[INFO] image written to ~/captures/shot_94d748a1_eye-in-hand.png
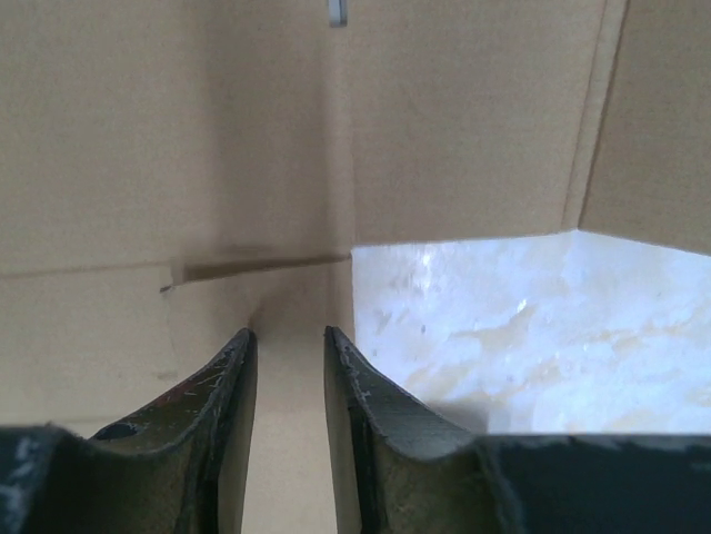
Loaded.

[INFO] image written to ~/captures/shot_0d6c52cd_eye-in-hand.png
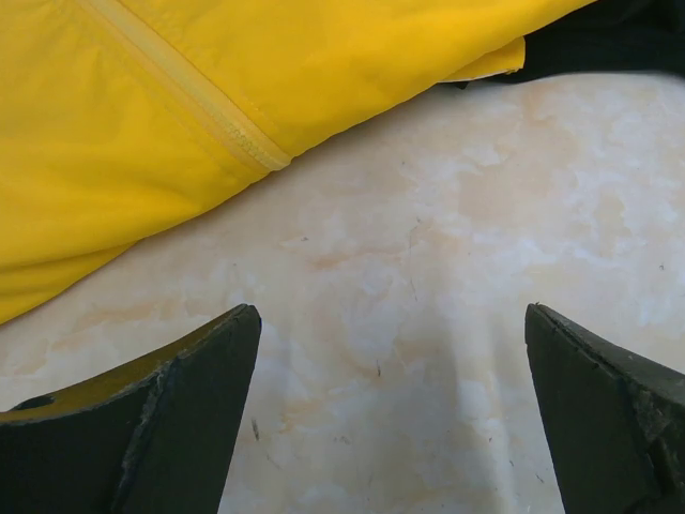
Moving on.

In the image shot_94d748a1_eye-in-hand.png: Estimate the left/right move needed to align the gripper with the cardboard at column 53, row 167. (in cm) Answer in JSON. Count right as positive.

{"right_cm": -6.6}

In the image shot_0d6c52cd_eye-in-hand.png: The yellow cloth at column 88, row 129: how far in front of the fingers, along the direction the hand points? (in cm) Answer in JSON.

{"result_cm": 9.7}

